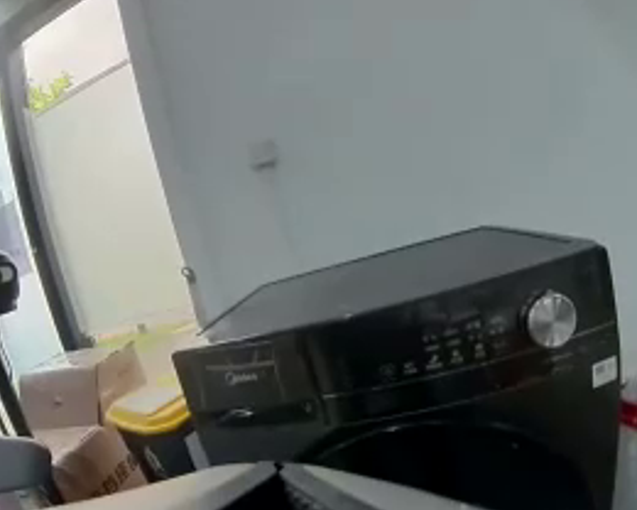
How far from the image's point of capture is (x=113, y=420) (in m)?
0.975

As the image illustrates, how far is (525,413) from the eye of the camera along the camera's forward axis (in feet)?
1.295

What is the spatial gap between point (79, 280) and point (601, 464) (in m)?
1.958

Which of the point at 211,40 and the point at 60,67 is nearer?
the point at 211,40

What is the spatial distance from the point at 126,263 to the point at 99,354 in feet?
1.419

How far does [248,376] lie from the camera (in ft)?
1.442

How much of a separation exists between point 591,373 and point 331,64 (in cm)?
103.1

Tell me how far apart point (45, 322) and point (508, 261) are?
81.55 inches

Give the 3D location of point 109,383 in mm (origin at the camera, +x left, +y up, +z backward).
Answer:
(770, -472, -1181)

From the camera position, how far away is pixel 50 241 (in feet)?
5.117

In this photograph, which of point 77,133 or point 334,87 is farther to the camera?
point 77,133

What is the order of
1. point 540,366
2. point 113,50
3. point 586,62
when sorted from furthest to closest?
1. point 113,50
2. point 586,62
3. point 540,366

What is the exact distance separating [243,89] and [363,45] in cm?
39.2

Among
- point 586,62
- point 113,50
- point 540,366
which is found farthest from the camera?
point 113,50

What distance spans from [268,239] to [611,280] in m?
0.926

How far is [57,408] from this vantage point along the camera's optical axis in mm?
1125

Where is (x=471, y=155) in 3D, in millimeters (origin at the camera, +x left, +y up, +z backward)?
(-452, 294, -1054)

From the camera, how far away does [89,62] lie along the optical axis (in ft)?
4.719

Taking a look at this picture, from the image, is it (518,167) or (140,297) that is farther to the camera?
(140,297)

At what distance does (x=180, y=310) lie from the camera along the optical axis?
1.505m

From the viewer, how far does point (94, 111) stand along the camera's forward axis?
1.454m

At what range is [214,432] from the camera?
461 millimetres

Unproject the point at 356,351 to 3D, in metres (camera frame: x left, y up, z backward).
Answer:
(-0.044, -0.110, -0.412)
